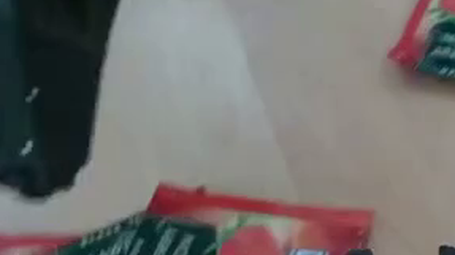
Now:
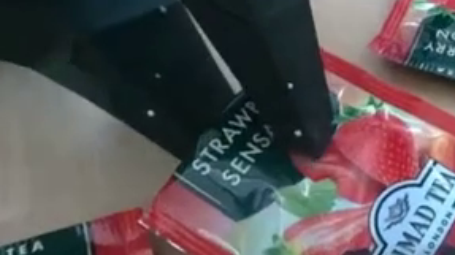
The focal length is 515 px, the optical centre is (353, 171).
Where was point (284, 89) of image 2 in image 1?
moved
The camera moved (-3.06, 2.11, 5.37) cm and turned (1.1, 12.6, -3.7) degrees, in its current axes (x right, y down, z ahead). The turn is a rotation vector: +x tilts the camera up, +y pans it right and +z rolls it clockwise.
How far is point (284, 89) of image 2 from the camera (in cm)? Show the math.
Same point in image 1: it moved, so can't triangulate
Depth ~ 10.8 cm
